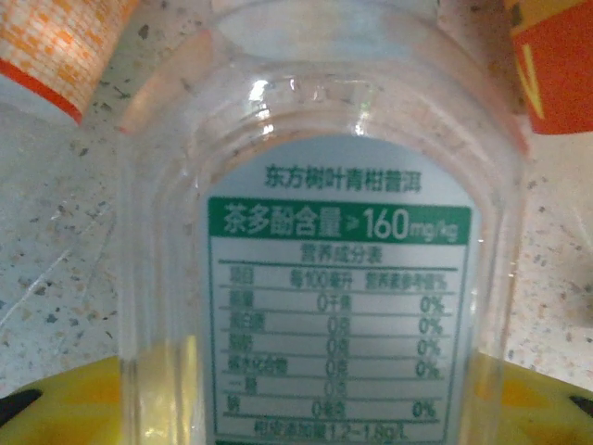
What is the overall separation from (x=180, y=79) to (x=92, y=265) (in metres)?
0.057

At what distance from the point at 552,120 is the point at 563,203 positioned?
3.8cm

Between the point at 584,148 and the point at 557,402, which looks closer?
the point at 557,402

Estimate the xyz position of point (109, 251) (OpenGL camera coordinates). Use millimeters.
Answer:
(-52, -8, -100)

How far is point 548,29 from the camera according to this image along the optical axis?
7.3cm

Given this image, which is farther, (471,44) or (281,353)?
(471,44)

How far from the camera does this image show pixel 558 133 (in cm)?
8.0

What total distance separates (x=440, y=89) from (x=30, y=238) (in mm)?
121

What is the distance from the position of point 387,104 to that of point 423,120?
0.45 inches

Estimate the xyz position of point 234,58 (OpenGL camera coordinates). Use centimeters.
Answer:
(-1.7, 4.4, -9.7)

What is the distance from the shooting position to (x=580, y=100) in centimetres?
7.2

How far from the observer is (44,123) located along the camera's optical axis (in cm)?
9.5

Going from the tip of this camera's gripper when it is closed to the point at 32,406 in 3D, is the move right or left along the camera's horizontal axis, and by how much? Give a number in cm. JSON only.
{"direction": "left", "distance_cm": 4.4}

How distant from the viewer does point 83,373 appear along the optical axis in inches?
2.71

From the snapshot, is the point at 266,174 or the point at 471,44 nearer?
the point at 266,174

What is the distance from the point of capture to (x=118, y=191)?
98 millimetres

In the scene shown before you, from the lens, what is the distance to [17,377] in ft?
0.332

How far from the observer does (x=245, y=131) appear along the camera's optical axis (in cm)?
9.6

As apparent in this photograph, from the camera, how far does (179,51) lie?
96 millimetres

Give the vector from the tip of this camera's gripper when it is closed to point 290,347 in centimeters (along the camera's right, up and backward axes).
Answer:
(-0.2, 1.5, 3.8)

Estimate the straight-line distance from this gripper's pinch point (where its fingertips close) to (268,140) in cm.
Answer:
5.7

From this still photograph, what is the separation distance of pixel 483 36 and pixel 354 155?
0.256 feet

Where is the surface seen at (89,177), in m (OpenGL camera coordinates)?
(-0.056, 0.012, -0.097)
